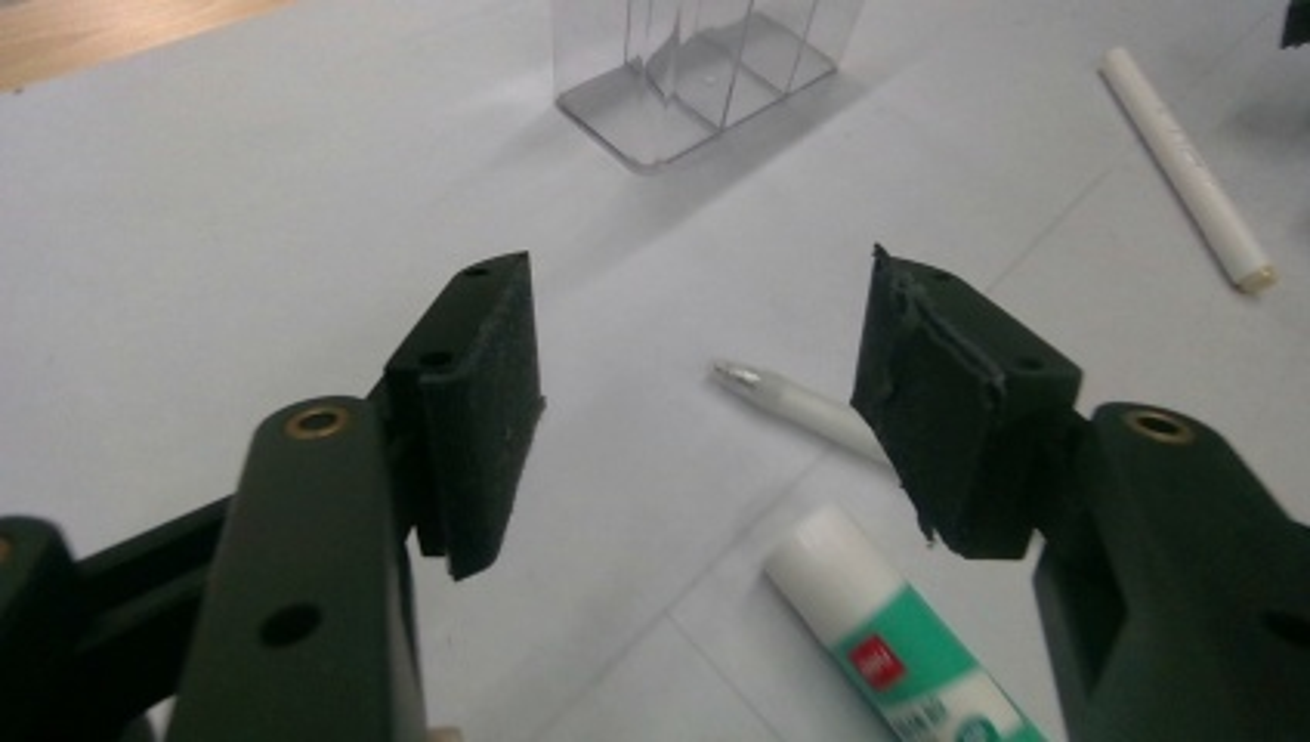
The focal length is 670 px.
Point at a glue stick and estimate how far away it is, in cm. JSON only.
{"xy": [903, 650], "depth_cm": 14.5}
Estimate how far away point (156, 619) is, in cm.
6.5
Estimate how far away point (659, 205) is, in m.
0.25
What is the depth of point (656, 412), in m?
0.20
